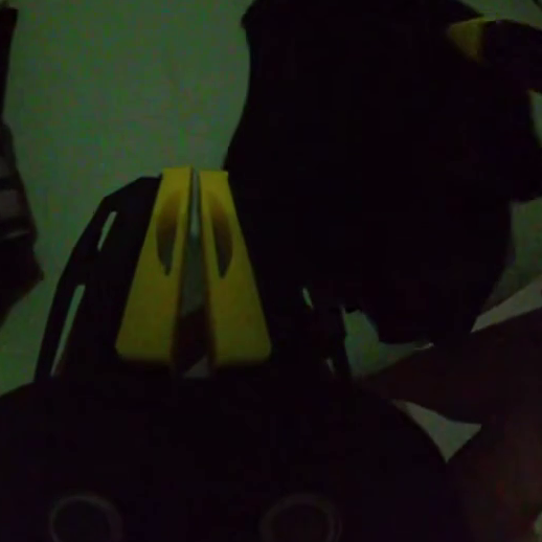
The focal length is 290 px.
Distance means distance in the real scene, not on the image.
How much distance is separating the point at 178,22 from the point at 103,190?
239 mm

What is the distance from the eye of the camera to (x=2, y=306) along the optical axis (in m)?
0.230

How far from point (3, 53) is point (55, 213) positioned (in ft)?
0.864

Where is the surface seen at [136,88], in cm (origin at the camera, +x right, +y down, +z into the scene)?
(-14.2, -19.6, 25.2)

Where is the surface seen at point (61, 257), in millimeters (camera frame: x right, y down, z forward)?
(-204, -2, 242)

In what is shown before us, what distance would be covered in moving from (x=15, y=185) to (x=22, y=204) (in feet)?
0.072

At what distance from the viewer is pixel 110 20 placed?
0.243 m

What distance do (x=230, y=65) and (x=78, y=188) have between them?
0.219 m

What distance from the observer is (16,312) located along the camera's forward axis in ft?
0.774

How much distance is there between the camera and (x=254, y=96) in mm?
277

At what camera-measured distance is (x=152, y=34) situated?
255 millimetres

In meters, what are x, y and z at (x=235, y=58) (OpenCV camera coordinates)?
(-0.030, -0.239, 0.274)

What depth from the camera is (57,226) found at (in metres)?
0.240

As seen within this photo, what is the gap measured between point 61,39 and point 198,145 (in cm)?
26.0

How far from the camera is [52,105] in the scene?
231 mm

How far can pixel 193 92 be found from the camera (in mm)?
264

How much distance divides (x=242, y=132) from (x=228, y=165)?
0.040 meters

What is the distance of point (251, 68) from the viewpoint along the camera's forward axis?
278mm
